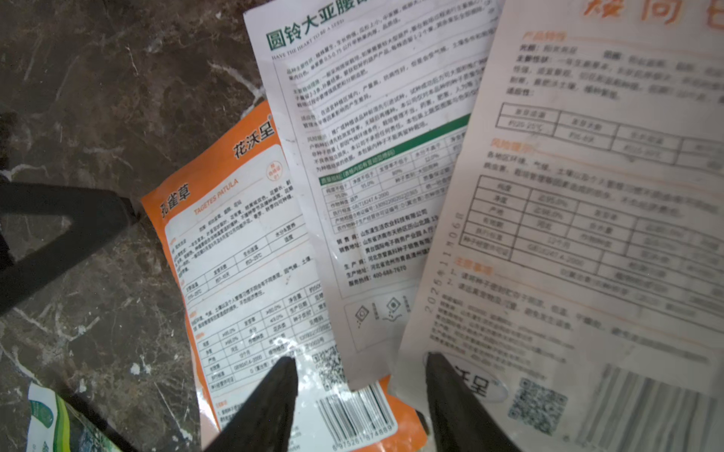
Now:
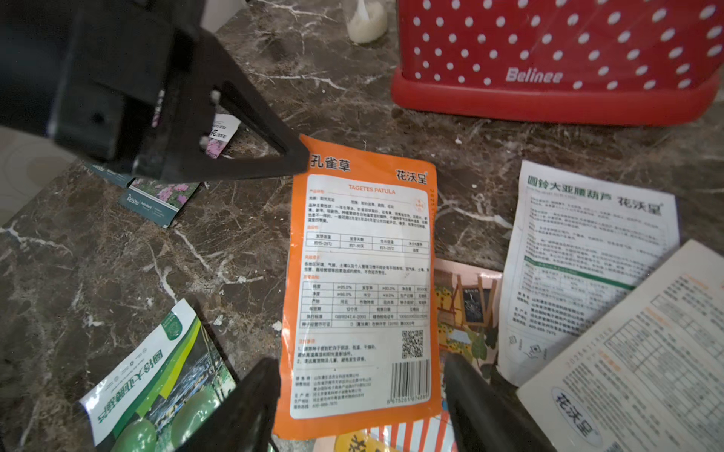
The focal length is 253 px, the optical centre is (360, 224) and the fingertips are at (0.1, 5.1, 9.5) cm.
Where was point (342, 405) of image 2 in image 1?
out of view
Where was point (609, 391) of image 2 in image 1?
[489, 313]
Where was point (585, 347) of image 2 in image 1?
[439, 266]
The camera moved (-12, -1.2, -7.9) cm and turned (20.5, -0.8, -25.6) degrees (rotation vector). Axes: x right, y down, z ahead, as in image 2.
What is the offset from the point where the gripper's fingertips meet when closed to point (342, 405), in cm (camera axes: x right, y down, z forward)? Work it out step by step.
In image 1: out of view, so can't triangulate
Depth ≈ 14.8 cm
Right of the camera ≈ -1.0 cm
Down from the camera ≈ 9.9 cm
From the fingertips = (right, down, depth) − fingertips = (-1.0, 9.9, 14.8) − (0.1, 5.1, 9.5) = (-1.1, 4.8, 5.3) cm
Would closing now pinch that exact spot? no
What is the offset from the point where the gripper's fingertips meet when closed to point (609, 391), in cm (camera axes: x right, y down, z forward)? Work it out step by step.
In image 1: (489, 313)
Lens distortion: small
Corrected for the turn = (489, 313) rotated by (-20.5, 0.8, 25.6) degrees = (441, 503)
Shift in x = 441 − 609 = -168 px
Pixels from centre = 441 − 360 = 81 px
Depth = (focal length × move right − pixels from centre × move ahead) / shift = (253 × (-12) − 81 × (-7.9)) / (-168) = (-3036 − (-639.9)) / (-168) = -2396.1 / (-168) = 14.3 cm
Right of the camera ≈ 14.1 cm
Down from the camera ≈ 8.8 cm
From the fingertips = (right, down, depth) − fingertips = (14.1, 8.8, 14.3) − (0.1, 5.1, 9.5) = (14.0, 3.7, 4.8) cm
Would closing now pinch that exact spot? no
